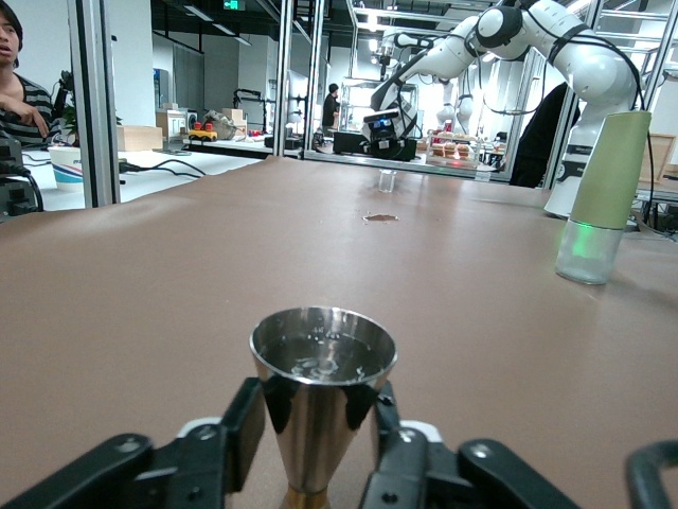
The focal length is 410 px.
> Is the jigger at (323, 398) less than 20 cm from the camera?
Yes.
> Checking: how far is the surface at (438, 252) from my camera right now (cm)? Just the number.
66.7
> Which sits in front relative to the camera, the surface at (477, 461) or the surface at (374, 347)?
surface at (477, 461)
> The surface at (189, 212) is how far from the camera (cm)? Just the number.
74.6
> What's nearer the camera in this picture, the surface at (313, 143) or the surface at (32, 187)?
surface at (32, 187)
> How long would a straight line from the surface at (189, 212) to the jigger at (323, 398) be (cm)? Just the number.
69.5
